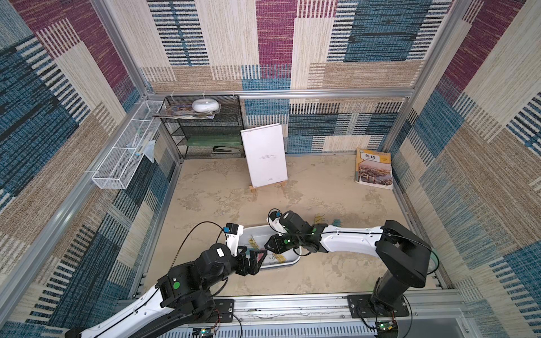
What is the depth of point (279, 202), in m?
1.030
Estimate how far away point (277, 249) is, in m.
0.736
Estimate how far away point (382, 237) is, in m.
0.495
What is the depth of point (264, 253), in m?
0.666
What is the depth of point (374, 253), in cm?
47.0
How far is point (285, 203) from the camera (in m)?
1.032
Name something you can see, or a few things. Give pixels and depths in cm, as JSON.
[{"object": "yellow textbook", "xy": [373, 168], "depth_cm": 114.8}, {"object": "white board on easel", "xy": [266, 160], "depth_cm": 95.9}]
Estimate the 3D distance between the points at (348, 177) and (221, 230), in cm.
76.3
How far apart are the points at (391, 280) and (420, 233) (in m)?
0.567
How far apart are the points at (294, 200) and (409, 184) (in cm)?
56.7
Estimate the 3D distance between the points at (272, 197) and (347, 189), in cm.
38.3
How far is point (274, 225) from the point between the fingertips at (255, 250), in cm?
12.1
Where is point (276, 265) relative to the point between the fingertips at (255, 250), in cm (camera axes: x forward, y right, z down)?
7.2, 6.8, 8.0
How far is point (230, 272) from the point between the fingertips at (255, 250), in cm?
13.3
